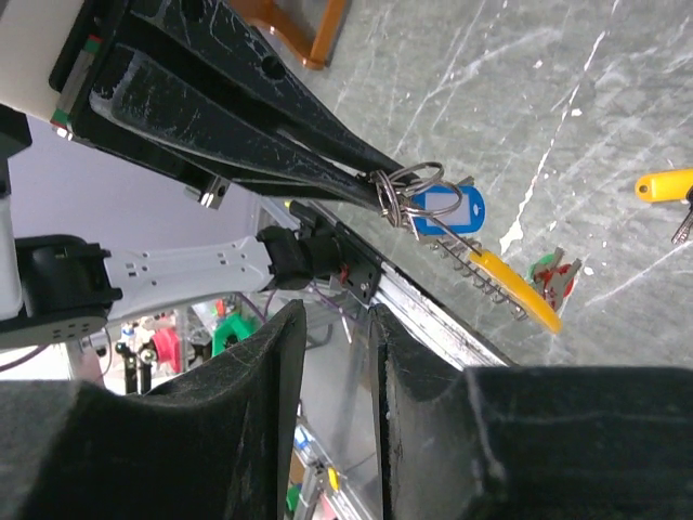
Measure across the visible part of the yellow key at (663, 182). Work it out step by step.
Physical size ≈ 2.2 cm
Endpoints: (663, 172), (665, 200)
Apparent size = √((665 - 663)² + (200 - 172)²) = 28 px
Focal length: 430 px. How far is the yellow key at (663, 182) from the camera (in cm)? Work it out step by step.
Distance = focal length · physical size / apparent size = 430 · 2.2 / 28 = 33.8 cm
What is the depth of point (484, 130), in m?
0.446
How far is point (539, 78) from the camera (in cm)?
39.2
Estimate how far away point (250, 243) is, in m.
0.564
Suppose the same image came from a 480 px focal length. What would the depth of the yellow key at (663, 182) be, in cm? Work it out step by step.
Distance = focal length · physical size / apparent size = 480 · 2.2 / 28 = 37.7 cm
